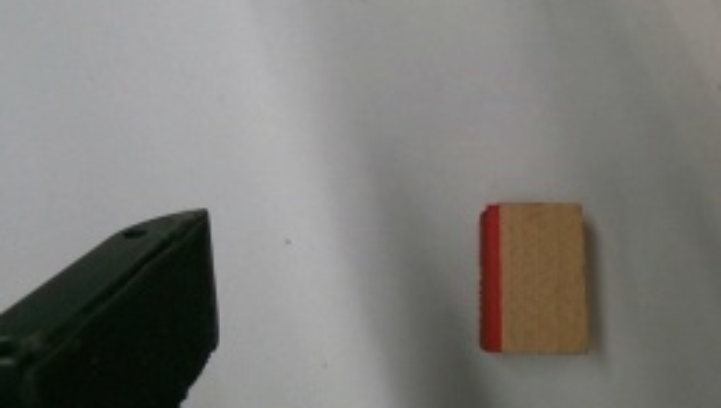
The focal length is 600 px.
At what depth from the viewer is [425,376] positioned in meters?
0.153

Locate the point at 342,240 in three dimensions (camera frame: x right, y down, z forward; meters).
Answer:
(-0.004, 0.009, 0.163)

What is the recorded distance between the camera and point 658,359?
14.5 centimetres

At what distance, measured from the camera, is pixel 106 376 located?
69mm

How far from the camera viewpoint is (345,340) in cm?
15.8

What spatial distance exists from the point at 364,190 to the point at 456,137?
2.9 centimetres

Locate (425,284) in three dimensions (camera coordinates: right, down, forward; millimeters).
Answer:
(17, 21, 158)

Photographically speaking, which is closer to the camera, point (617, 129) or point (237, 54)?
point (617, 129)

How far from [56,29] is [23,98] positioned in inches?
0.88

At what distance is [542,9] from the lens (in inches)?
6.64

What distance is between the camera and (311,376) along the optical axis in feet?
0.516

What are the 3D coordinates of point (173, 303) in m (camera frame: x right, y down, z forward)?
(-0.023, 0.013, 0.081)

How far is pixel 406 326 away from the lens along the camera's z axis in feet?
0.513

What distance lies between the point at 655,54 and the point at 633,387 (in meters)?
0.092

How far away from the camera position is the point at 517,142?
16.2cm

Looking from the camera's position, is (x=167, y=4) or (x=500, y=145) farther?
(x=167, y=4)

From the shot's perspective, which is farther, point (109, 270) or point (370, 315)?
point (370, 315)

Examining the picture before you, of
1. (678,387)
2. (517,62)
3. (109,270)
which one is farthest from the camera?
(517,62)

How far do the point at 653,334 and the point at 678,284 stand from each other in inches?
0.58

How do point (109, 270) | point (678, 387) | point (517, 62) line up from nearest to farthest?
1. point (109, 270)
2. point (678, 387)
3. point (517, 62)

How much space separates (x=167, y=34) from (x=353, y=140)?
0.210 feet

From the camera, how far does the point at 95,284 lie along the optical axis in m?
0.071

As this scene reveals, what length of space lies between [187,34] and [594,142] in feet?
0.397
